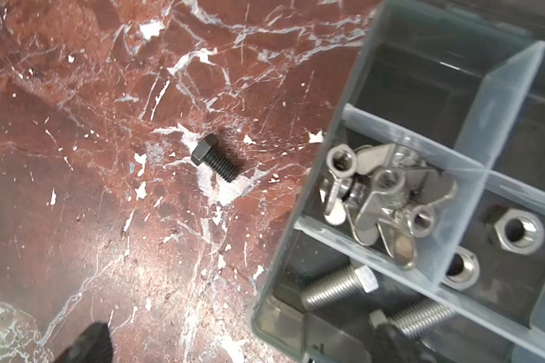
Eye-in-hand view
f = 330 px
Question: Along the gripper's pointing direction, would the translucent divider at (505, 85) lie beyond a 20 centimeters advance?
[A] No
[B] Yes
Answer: [A] No

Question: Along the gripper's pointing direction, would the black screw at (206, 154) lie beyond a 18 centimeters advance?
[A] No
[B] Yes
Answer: [A] No

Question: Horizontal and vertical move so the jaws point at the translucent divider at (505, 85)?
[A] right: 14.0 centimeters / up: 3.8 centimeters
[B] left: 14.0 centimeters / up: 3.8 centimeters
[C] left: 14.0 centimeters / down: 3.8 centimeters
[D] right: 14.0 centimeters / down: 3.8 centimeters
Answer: [A] right: 14.0 centimeters / up: 3.8 centimeters

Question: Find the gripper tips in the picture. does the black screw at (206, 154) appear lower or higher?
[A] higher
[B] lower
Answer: [A] higher

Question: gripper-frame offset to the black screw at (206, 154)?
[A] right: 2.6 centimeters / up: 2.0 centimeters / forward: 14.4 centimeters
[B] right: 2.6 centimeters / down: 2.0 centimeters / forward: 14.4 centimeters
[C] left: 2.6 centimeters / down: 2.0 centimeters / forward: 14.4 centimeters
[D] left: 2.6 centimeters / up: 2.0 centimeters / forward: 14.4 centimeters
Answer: [C] left: 2.6 centimeters / down: 2.0 centimeters / forward: 14.4 centimeters

